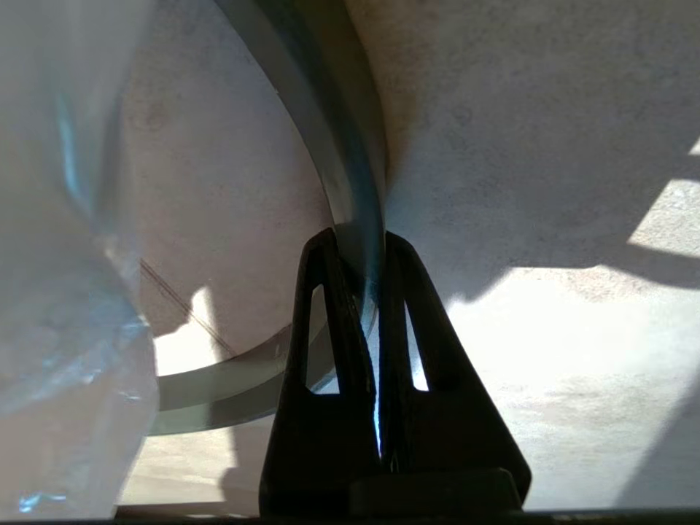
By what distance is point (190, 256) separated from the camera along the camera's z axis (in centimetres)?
14.6

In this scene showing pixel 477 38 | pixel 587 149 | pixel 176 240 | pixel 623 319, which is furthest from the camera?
pixel 623 319

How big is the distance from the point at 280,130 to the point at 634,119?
0.079 m

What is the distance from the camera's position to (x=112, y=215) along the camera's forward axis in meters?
0.129

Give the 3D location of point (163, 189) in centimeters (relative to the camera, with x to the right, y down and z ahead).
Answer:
(-5.0, -1.9, 12.3)

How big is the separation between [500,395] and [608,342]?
5.1 cm

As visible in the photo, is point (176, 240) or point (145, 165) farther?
point (176, 240)

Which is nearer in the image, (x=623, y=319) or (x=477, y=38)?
(x=477, y=38)

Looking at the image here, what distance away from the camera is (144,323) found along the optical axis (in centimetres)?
16.6

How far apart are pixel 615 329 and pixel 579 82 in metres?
0.104

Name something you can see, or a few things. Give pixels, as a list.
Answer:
- grey hoop (337, 146)

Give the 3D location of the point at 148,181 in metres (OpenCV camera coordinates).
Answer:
(-0.053, -0.021, 0.121)

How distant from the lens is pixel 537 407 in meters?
0.217

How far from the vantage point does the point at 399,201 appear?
0.128 m

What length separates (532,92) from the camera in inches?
4.01

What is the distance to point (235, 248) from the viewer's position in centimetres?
14.3

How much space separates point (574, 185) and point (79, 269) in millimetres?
143

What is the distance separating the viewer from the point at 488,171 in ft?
0.391
